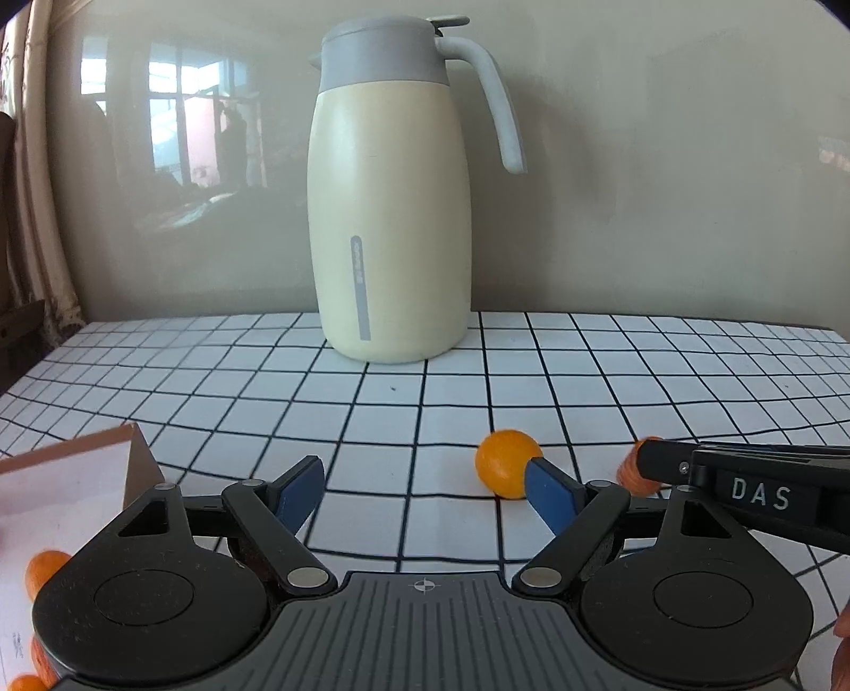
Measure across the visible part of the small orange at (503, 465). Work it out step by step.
Real span ~ 3.3 cm
Edges: (492, 491), (519, 431)
Span in the image = sqrt((519 - 492)**2 + (491 - 431)**2) = 66 px
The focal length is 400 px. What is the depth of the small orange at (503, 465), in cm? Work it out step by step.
Distance = focal length * real span / span in the image = 400 * 3.3 / 66 = 20.0 cm
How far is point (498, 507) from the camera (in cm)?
19.3
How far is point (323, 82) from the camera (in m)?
0.231
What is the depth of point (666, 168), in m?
0.333
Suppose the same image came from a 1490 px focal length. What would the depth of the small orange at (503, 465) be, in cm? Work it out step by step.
Distance = focal length * real span / span in the image = 1490 * 3.3 / 66 = 74.5 cm
